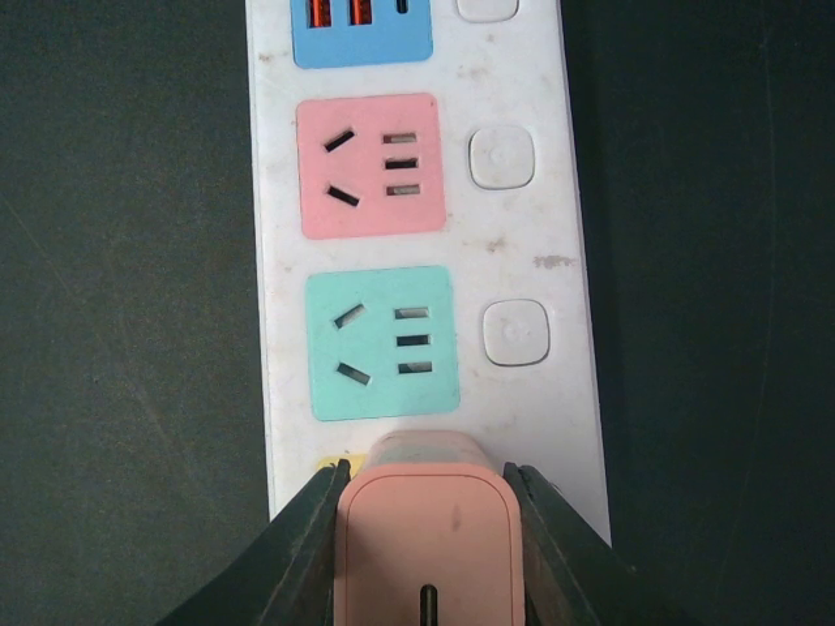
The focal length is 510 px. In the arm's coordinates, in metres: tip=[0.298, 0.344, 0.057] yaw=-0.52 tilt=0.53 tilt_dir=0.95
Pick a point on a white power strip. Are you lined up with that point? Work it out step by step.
White power strip: at (493, 235)
Going straight down, the gripper lands at: (427, 492)
Error right in the image ~ 0.018 m
Error up in the image ~ 0.054 m
Image right, in the arm's axes = (cos(yaw), sin(yaw)) = (cos(-0.52), sin(-0.52)) = (0.868, -0.497)
Image up, in the arm's axes = (-sin(yaw), cos(yaw)) = (0.497, 0.868)
Move = error right * image right + error up * image up = 0.018 * (0.868, -0.497) + 0.054 * (0.497, 0.868) = (0.042, 0.038) m
Goal = tip + move = (0.298, 0.344) + (0.042, 0.038) = (0.340, 0.382) m
Distance to move = sqrt(0.042**2 + 0.038**2) = 0.057 m
Lined up (within 0.02 m)? 0.057 >= 0.02, so no
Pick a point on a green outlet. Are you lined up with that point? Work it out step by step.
Green outlet: at (381, 325)
Going straight down, the gripper lands at: (427, 492)
Error right in the image ~ -0.008 m
Error up in the image ~ 0.032 m
Image right, in the arm's axes = (cos(yaw), sin(yaw)) = (cos(-0.52), sin(-0.52)) = (0.868, -0.497)
Image up, in the arm's axes = (-sin(yaw), cos(yaw)) = (0.497, 0.868)
Move = error right * image right + error up * image up = -0.008 * (0.868, -0.497) + 0.032 * (0.497, 0.868) = (0.009, 0.032) m
Goal = tip + move = (0.298, 0.344) + (0.009, 0.032) = (0.307, 0.376) m
Distance to move = sqrt(0.009**2 + 0.032**2) = 0.033 m
Lined up (within 0.02 m)? 0.033 >= 0.02, so no
